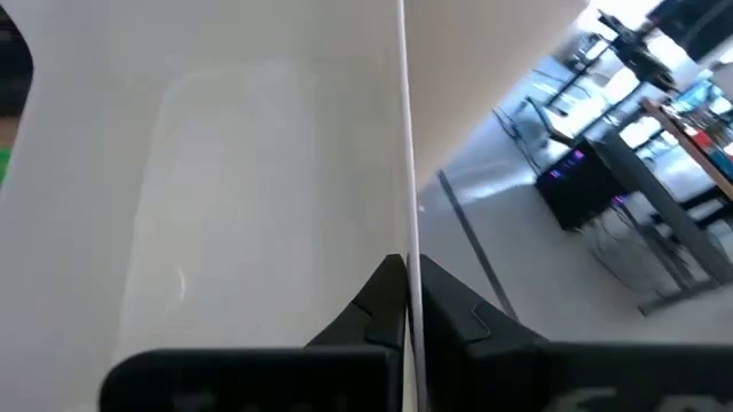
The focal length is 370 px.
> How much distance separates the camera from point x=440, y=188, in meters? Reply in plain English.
Along the camera's viewing axis, point x=440, y=188 is 2.43 meters out.
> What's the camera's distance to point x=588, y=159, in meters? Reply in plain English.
From the viewpoint of this photo, point x=588, y=159 is 2.70 meters away.
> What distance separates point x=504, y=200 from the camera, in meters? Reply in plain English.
Along the camera's viewing axis, point x=504, y=200 is 2.67 meters out.
